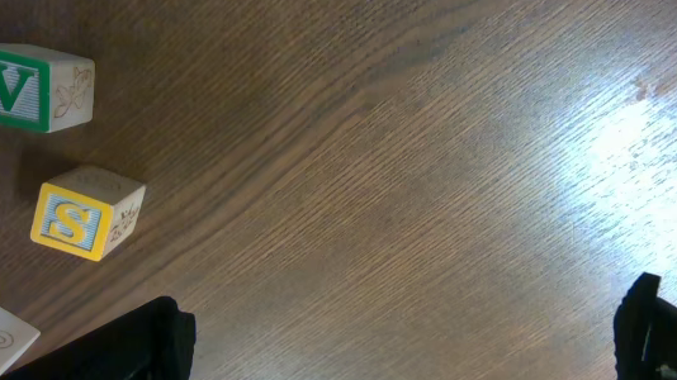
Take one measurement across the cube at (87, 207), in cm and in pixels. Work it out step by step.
True size ~ 4.2 cm
Edge pixels: (72, 254), (100, 168)
Apparent size = sqrt((100 - 72)**2 + (254 - 168)**2) = 90 px
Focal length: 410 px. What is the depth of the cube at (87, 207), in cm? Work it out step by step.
Distance = focal length * true size / apparent size = 410 * 4.2 / 90 = 19.1 cm
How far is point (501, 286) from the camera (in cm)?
24.4
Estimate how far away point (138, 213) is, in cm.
21.3
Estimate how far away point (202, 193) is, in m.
0.214
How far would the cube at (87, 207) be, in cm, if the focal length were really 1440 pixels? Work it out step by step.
Distance = focal length * true size / apparent size = 1440 * 4.2 / 90 = 67.2 cm
